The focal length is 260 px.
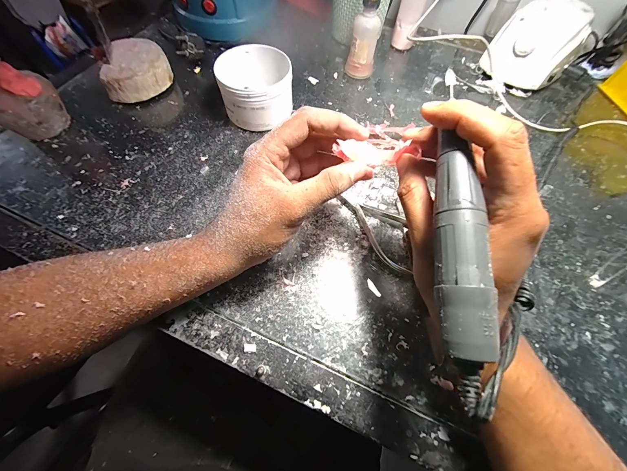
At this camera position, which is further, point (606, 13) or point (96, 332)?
point (606, 13)

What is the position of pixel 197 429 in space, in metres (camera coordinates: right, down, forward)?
(-0.165, 0.276, 0.376)

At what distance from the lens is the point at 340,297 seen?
257mm

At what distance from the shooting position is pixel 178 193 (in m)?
0.305

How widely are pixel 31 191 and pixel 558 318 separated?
0.577 meters

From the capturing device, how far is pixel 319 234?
28.6 cm

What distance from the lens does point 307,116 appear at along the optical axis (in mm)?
188

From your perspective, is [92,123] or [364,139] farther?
[92,123]

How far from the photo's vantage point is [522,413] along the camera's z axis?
15.5 cm

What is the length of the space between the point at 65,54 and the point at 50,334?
805 millimetres

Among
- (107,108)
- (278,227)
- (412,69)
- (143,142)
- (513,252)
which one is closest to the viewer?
(513,252)

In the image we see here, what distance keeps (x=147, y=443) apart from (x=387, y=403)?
13.76 inches

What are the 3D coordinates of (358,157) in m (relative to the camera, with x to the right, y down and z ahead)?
(0.033, -0.058, 0.195)

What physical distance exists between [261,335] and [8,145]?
40.8cm

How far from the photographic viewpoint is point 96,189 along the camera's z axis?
305 millimetres

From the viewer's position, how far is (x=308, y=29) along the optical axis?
1.557ft

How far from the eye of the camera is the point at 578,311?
0.259 meters

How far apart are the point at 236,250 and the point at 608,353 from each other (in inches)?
13.67

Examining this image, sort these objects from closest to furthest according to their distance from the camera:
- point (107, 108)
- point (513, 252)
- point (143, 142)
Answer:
1. point (513, 252)
2. point (143, 142)
3. point (107, 108)

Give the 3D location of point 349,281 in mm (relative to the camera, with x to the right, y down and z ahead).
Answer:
(36, 47, 265)

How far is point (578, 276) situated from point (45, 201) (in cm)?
58.6

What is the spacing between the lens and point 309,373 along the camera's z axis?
0.227 m

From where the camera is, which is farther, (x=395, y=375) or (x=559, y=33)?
(x=559, y=33)
